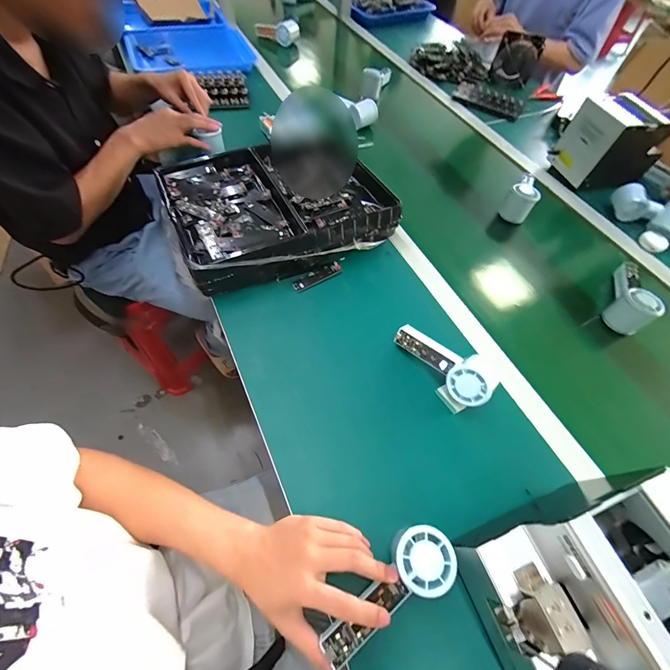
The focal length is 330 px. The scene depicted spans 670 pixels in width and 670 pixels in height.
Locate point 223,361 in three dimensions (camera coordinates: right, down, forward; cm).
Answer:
(-38.0, 9.2, 111.9)

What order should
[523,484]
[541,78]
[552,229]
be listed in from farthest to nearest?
[541,78]
[552,229]
[523,484]

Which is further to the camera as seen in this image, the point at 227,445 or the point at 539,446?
the point at 227,445

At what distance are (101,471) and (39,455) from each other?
0.208 feet

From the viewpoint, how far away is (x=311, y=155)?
71.3 cm

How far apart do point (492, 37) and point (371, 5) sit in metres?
0.441

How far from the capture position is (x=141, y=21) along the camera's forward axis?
0.993 metres

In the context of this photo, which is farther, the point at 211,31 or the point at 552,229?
the point at 211,31

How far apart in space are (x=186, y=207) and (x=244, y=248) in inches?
6.30

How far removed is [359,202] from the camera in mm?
608

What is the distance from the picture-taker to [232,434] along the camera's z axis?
1225 mm

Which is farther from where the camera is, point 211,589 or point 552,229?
point 552,229

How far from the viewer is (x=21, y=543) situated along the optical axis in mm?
247

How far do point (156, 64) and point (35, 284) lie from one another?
0.831 m

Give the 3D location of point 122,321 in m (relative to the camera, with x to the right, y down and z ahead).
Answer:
(-0.577, -0.035, 0.888)

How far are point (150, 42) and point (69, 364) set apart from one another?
117.4 cm

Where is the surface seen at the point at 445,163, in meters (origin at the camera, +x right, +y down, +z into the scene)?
(0.564, -0.872, 1.666)

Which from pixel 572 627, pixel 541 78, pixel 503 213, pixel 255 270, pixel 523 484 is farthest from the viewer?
pixel 541 78

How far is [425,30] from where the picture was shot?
140.1cm

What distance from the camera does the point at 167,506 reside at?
359mm

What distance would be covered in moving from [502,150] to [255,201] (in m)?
0.726

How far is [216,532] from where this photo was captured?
35.4 cm

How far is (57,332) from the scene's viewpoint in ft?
4.193
